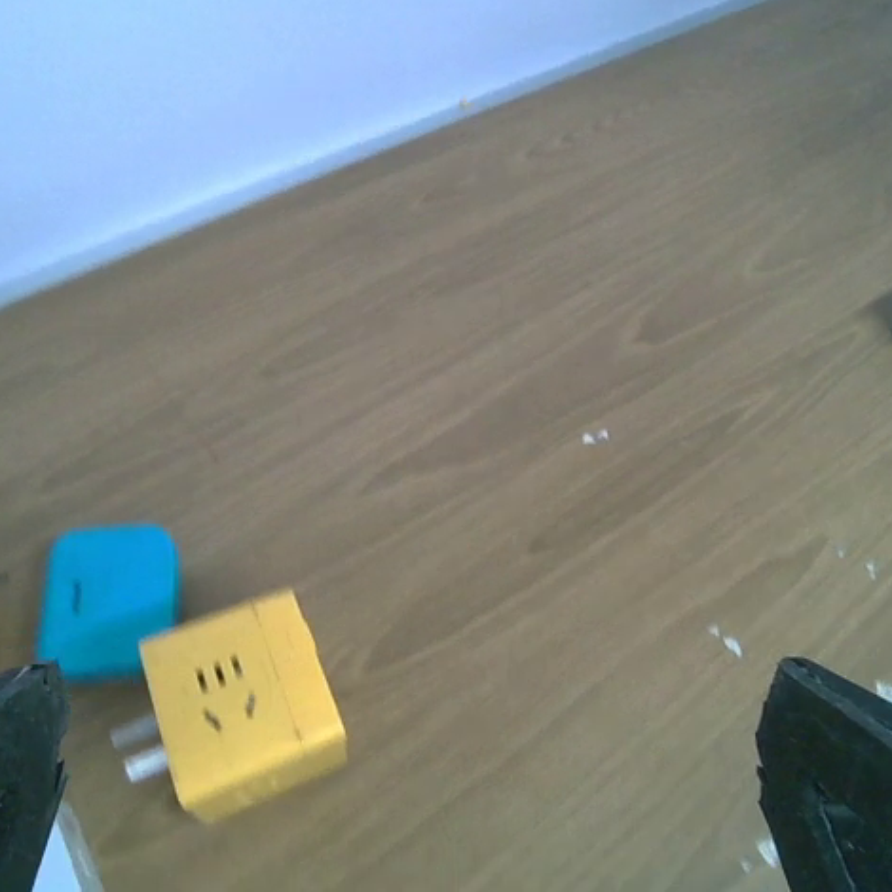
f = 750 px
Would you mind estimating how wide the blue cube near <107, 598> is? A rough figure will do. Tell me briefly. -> roughly 0.06 m
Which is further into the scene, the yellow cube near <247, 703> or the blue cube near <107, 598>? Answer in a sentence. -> The blue cube is more distant.
